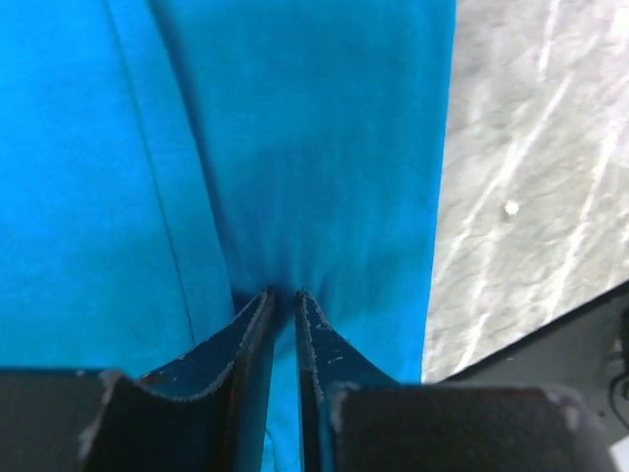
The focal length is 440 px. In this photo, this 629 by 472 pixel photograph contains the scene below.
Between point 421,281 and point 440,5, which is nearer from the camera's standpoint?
point 440,5

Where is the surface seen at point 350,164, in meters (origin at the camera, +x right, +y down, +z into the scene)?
(0.011, -0.023, 0.143)

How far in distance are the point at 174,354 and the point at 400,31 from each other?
0.111 metres

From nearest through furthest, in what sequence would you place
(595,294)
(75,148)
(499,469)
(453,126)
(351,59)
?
(499,469), (75,148), (351,59), (453,126), (595,294)

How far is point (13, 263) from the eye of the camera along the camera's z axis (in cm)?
11.3

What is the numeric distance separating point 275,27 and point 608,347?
0.249 metres

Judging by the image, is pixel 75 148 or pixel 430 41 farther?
pixel 430 41

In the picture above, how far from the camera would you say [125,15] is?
0.103 meters

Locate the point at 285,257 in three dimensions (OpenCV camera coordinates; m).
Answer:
(-0.010, 0.007, 0.147)

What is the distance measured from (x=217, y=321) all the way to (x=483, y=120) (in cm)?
11.8

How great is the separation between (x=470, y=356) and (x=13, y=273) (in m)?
0.186

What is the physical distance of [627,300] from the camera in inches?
9.31

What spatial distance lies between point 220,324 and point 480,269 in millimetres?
124

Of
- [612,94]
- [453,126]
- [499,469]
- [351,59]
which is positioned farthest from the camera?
[612,94]

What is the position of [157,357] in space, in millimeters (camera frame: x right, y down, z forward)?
(-52, 40, 140)

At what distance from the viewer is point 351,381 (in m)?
0.076

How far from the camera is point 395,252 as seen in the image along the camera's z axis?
0.163m

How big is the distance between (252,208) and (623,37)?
15.8cm

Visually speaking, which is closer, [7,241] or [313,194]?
[7,241]

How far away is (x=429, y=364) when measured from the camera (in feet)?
0.646

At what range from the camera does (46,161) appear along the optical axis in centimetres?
10.8

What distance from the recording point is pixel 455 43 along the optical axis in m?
0.145

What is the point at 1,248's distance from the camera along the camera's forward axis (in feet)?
0.364
